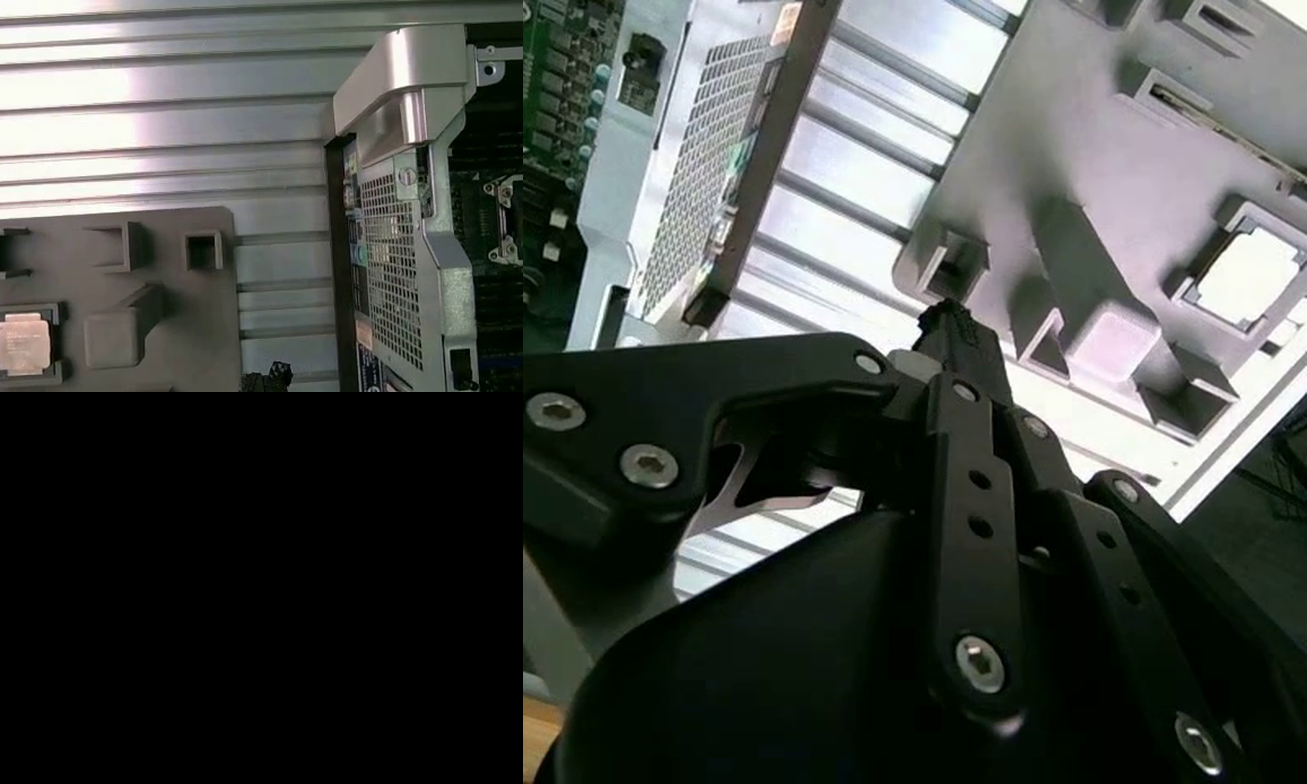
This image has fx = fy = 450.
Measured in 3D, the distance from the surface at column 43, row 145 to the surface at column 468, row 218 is 36.0 centimetres.
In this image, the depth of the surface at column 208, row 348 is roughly 36.6 centimetres.
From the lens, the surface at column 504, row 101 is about 36.3 centimetres away.
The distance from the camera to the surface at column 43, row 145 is 37.4 centimetres.
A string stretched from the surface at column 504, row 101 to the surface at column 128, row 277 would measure 33.2 centimetres.
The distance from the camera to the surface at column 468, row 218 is 37.2 centimetres.
